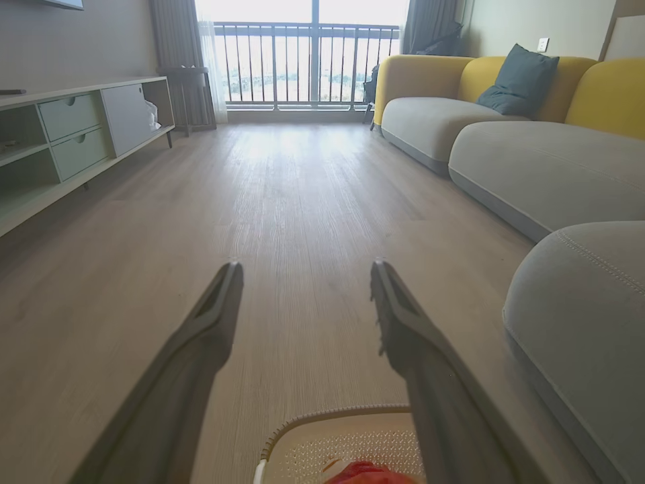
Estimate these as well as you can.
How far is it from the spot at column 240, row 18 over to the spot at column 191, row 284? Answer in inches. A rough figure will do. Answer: 122
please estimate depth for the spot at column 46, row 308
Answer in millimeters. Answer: 859
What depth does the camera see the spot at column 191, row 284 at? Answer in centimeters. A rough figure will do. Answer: 97
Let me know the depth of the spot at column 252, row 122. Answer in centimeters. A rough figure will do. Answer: 333
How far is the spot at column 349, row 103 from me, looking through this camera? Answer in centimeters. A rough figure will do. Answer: 354
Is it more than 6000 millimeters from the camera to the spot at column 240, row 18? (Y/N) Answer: N
